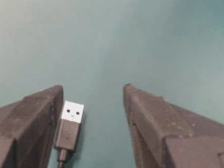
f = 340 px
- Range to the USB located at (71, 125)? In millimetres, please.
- The camera is 194 millimetres from the USB located at (71, 125).
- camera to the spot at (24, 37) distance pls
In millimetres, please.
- Roughly 239 millimetres.
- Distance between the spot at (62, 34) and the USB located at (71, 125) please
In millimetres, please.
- They're about 77 millimetres apart.
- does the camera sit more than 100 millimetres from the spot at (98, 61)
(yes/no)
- yes
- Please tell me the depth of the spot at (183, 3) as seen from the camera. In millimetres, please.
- Depth: 259 millimetres.
